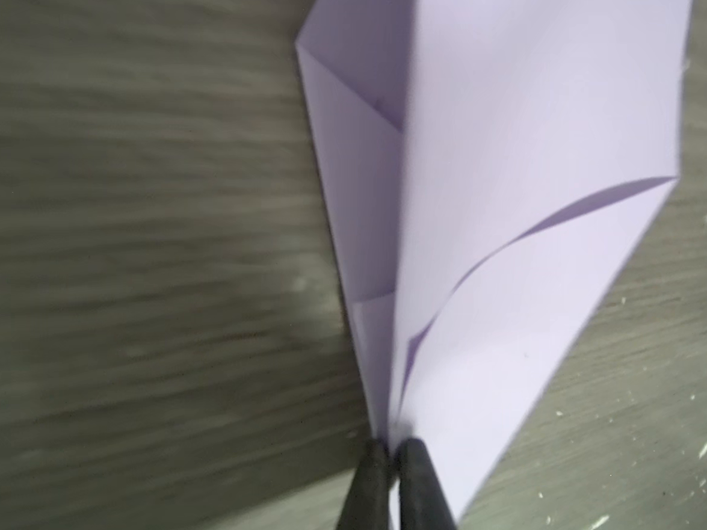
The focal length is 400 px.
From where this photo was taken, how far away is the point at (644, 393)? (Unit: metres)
0.145 metres
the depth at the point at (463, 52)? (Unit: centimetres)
6.8 centimetres
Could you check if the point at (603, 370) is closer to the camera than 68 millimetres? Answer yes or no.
No
